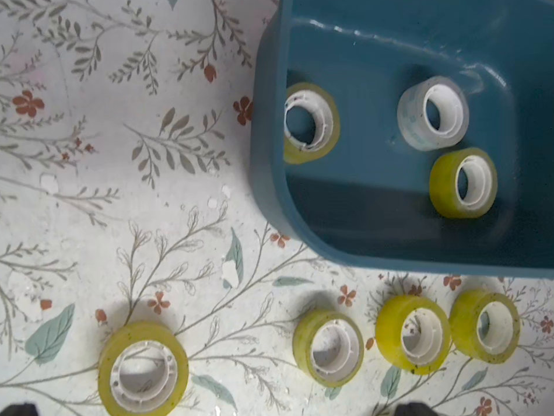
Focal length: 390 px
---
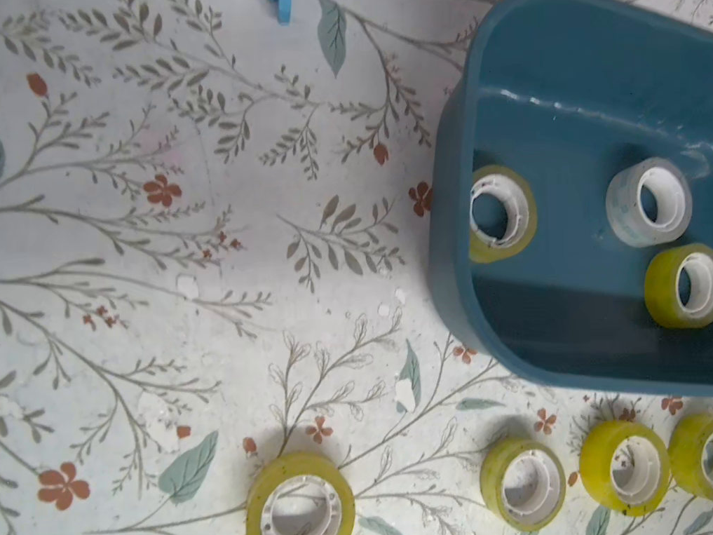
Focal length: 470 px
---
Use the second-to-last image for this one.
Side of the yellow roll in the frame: right.
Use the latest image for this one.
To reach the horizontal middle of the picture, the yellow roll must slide left.
